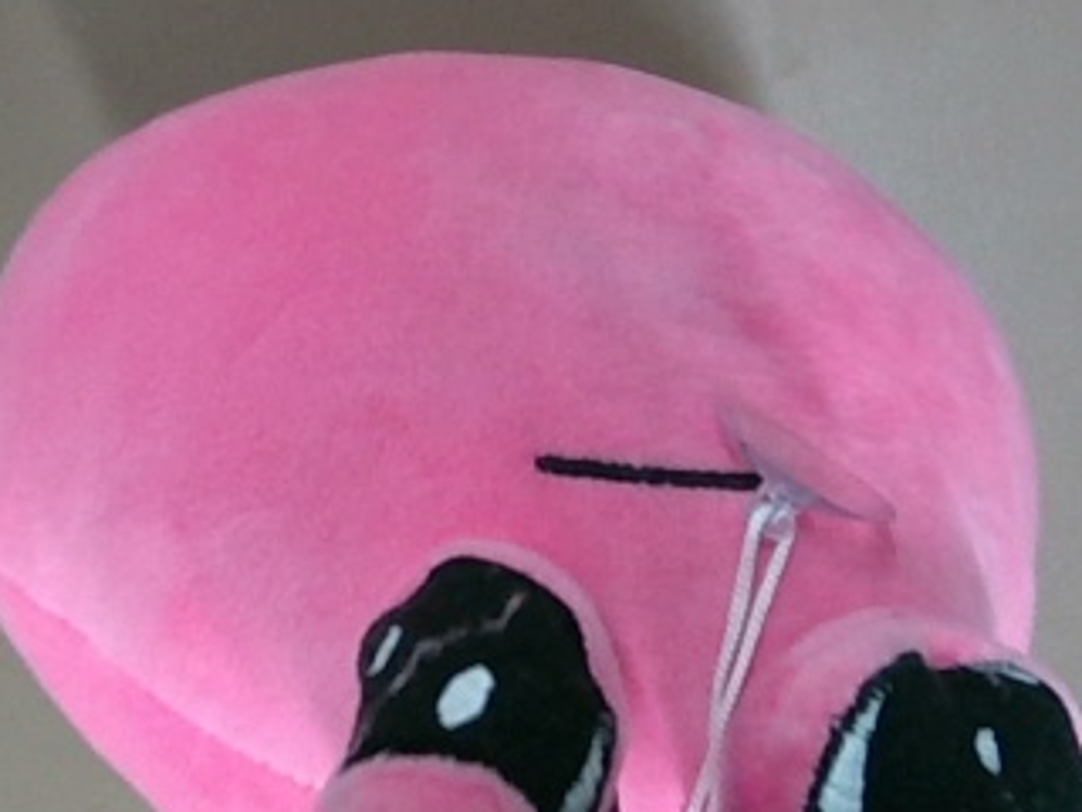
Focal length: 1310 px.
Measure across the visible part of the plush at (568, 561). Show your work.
Real size ≈ 16.0 cm
Endpoints: (16, 639), (1034, 497)
Size in the image = √((1034 − 16)² + (639 − 497)²) = 1028 px
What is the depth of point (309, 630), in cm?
17.3
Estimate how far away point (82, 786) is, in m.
0.488
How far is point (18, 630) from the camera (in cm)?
20.5
